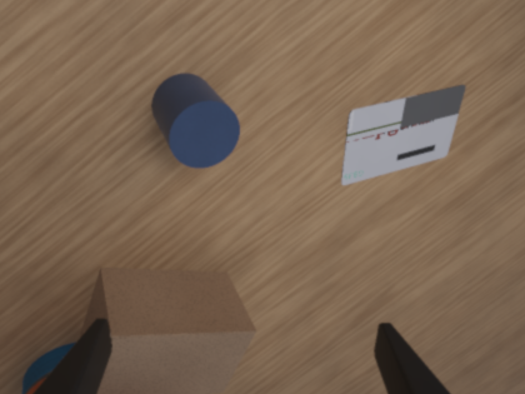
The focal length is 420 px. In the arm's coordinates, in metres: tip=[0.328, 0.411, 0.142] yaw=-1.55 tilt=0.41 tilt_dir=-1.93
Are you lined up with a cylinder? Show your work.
Cylinder: pixel (195, 120)
Going straight down, the gripper lands at: (150, 139)
Gap right in the image ≈ 0.014 m
Gap up in the image ≈ 0.023 m
Image right, in the arm's axes = (cos(yaw), sin(yaw)) = (cos(-1.55), sin(-1.55)) = (0.021, -1.000)
Image up, in the arm's axes = (-sin(yaw), cos(yaw)) = (1.000, 0.021)
Move = gap right × image right + gap up × image up = 0.014 × (0.021, -1.000) + 0.023 × (1.000, 0.021) = (0.023, -0.014) m
New position = tip + move = (0.328, 0.411) + (0.023, -0.014) = (0.351, 0.397) m
Distance to move = √(0.023² + (-0.014)²) = 0.027 m
Lined up (within 0.02 m)? 0.027 ≥ 0.02, so no
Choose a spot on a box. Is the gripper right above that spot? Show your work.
Box: pixel (168, 333)
Going straight down, the gripper lands at: (150, 139)
Gap right in the image ≈ -0.012 m (as if seen from straight overhead; perspective puts the point's pixel right of the landing spot)
Gap up in the image ≈ -0.087 m
Image right, in the arm's axes = (cos(yaw), sin(yaw)) = (cos(-1.55), sin(-1.55)) = (0.021, -1.000)
Image up, in the arm's axes = (-sin(yaw), cos(yaw)) = (1.000, 0.021)
Move = gap right × image right + gap up × image up = -0.012 × (0.021, -1.000) + (-0.087) × (1.000, 0.021) = (-0.087, 0.010) m
New position = tip + move = (0.328, 0.411) + (-0.087, 0.010) = (0.241, 0.421) m
Distance to move = √((-0.087)² + 0.010²) = 0.088 m
Lined up (within 0.02 m)? 0.088 ≥ 0.02, so no
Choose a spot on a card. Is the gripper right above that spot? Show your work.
Card: pixel (400, 133)
Going straight down, the gripper lands at: (150, 139)
Gap right in the image ≈ 0.158 m
Gap up in the image ≈ -0.028 m
Image right, in the arm's axes = (cos(yaw), sin(yaw)) = (cos(-1.55), sin(-1.55)) = (0.021, -1.000)
Image up, in the arm's axes = (-sin(yaw), cos(yaw)) = (1.000, 0.021)
Move = gap right × image right + gap up × image up = 0.158 × (0.021, -1.000) + (-0.028) × (1.000, 0.021) = (-0.025, -0.159) m
New position = tip + move = (0.328, 0.411) + (-0.025, -0.159) = (0.303, 0.252) m
Distance to move = √((-0.025)² + (-0.159)²) = 0.161 m
Lined up (within 0.02 m)? 0.161 ≥ 0.02, so no
